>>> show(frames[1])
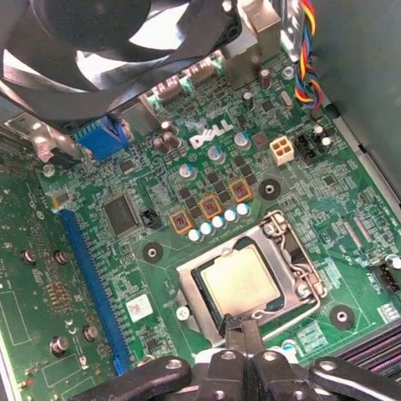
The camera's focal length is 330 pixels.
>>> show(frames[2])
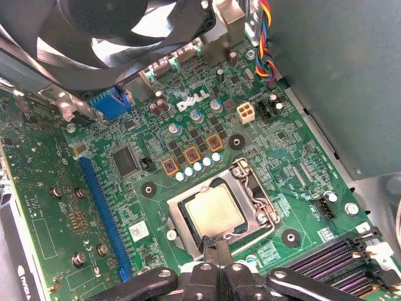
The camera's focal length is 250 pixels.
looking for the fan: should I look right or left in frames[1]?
Left
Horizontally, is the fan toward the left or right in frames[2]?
Left
